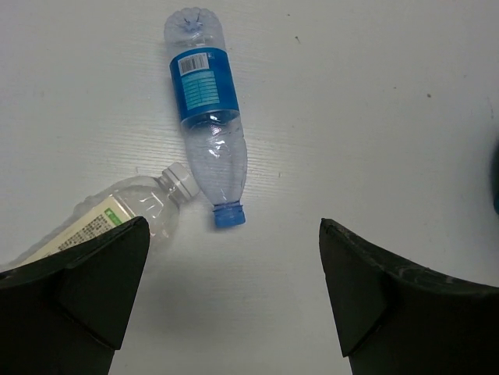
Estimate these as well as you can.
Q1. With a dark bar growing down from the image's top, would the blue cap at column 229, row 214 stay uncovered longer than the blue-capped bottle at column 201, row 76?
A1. yes

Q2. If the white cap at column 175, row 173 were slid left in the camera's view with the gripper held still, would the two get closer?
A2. no

